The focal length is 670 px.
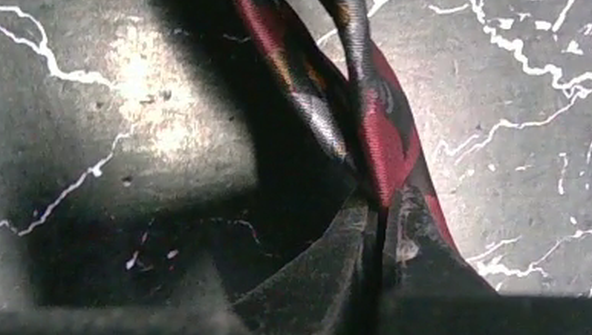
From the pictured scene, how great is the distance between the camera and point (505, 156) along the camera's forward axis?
0.193 metres

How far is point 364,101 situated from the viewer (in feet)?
0.429

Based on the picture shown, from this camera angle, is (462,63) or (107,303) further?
(462,63)

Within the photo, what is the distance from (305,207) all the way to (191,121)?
0.115 ft

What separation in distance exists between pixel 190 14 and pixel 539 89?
10.7 cm

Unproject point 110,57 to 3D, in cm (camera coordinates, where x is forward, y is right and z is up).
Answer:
(14.8, -3.8, 2.4)

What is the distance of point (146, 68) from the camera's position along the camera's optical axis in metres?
0.151

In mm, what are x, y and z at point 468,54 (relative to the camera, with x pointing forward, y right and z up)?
(184, 50, 32)

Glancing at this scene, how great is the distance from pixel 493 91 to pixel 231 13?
0.080 m

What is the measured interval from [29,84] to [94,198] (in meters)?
0.026

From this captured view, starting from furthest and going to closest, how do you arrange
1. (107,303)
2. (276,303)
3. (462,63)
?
(462,63), (107,303), (276,303)

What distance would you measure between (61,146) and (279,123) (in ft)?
0.155

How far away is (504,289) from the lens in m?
0.197

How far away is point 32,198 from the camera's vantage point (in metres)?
0.146

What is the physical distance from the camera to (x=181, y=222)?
6.21 inches

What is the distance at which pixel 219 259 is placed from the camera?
0.532 feet

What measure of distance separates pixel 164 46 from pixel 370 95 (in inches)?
1.95

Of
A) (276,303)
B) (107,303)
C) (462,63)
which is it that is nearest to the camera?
(276,303)

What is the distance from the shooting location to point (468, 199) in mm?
189

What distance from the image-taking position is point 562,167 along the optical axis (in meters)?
0.203

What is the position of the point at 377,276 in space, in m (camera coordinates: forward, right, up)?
(0.105, 0.013, -0.017)
